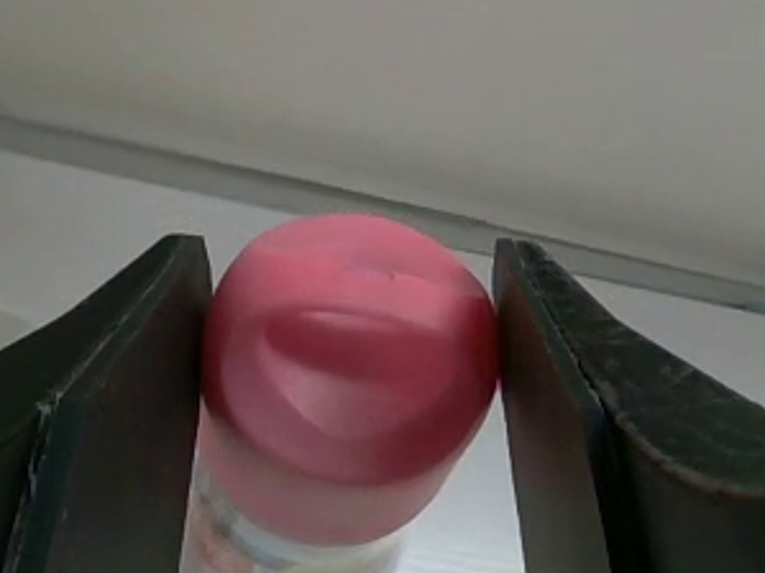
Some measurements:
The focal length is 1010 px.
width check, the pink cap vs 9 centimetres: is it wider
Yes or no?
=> no
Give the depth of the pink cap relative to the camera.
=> around 13.1 centimetres
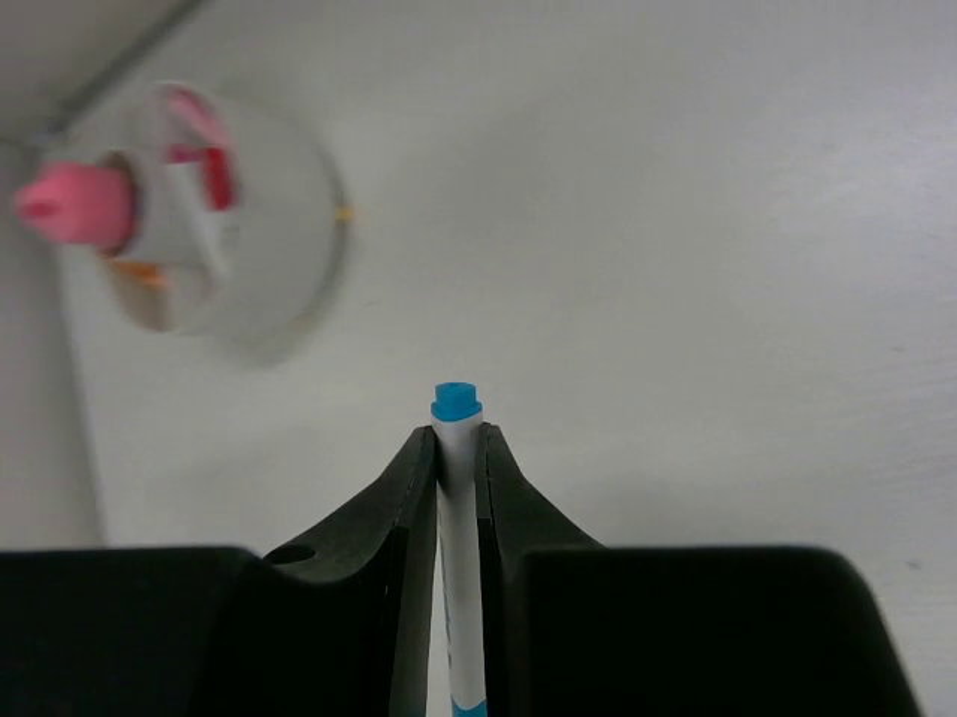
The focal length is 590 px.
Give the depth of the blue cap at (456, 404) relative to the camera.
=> around 14.2 centimetres
